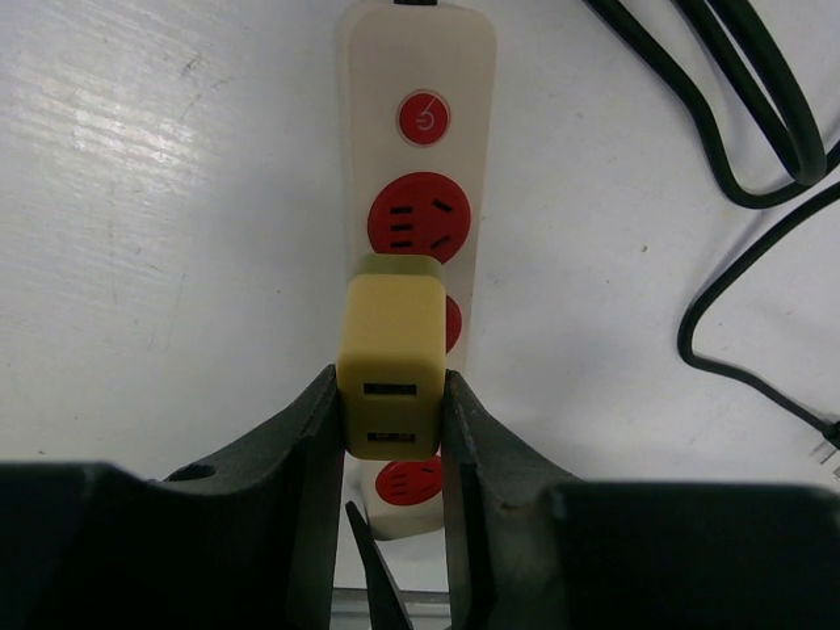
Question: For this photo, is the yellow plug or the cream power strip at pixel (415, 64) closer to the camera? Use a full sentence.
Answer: Comparing the yellow plug with the cream power strip at pixel (415, 64), the nearer to the camera is the yellow plug.

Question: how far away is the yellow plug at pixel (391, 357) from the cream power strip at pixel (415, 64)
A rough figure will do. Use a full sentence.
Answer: The segment joining the cream power strip at pixel (415, 64) and the yellow plug at pixel (391, 357) has a length of 4 inches.

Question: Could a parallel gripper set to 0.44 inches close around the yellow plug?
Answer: no

